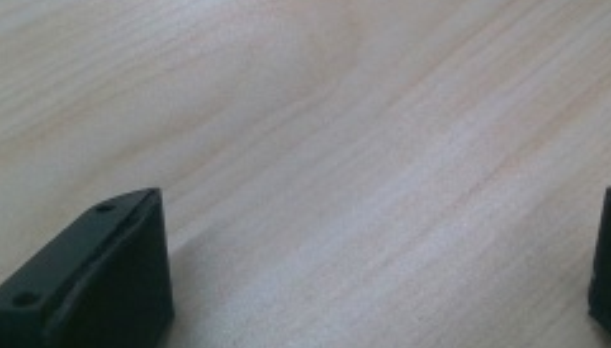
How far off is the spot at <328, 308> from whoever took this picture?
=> Around 10.3 cm
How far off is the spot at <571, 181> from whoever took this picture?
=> Around 11.4 cm
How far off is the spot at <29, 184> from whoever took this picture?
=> Around 11.8 cm
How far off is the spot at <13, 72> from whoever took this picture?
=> Around 13.4 cm
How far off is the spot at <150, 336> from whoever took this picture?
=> Around 8.5 cm
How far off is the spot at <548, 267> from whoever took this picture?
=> Around 10.5 cm
